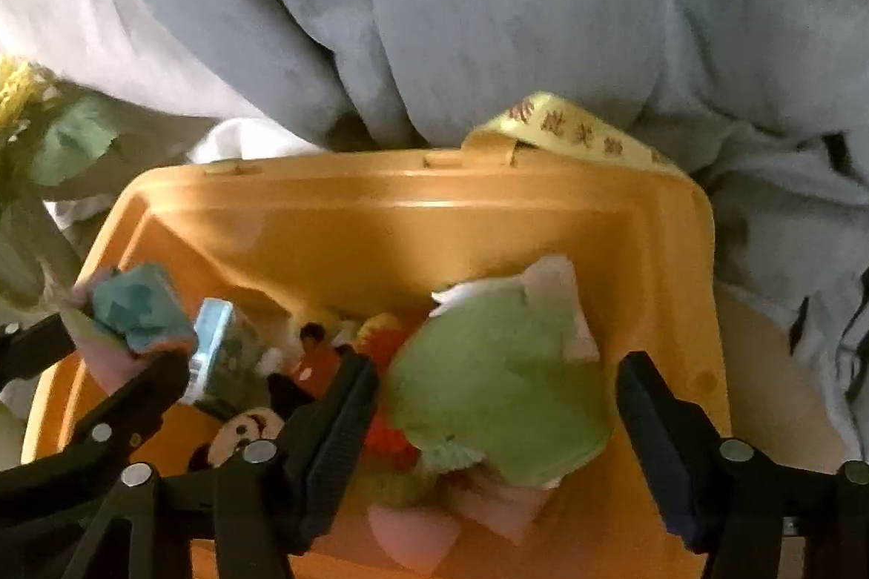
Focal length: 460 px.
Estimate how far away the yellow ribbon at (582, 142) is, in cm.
16.9
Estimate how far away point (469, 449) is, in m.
0.160
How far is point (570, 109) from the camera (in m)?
0.160
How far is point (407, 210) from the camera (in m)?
0.194
